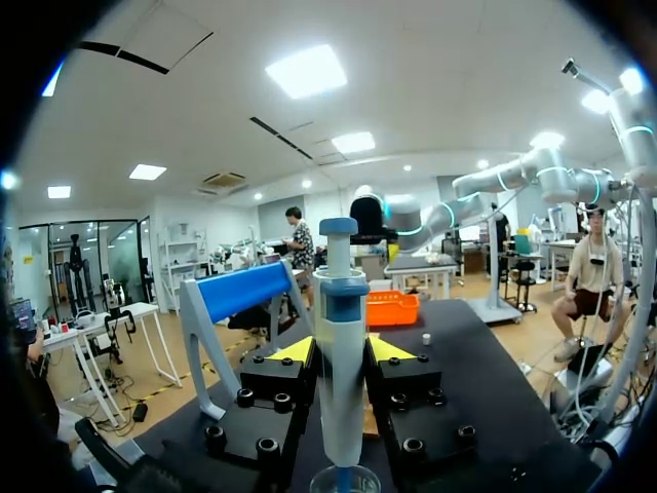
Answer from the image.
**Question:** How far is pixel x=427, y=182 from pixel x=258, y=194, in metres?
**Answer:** 4.331m.

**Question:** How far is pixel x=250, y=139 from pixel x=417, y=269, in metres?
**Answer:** 2.693m.

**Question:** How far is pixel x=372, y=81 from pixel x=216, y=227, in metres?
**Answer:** 4.885m.

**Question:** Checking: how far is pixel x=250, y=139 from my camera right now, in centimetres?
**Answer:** 253.7cm.

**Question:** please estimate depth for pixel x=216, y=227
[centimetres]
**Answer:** 492.8cm.

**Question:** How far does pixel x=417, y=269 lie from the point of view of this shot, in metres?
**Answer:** 1.906m.

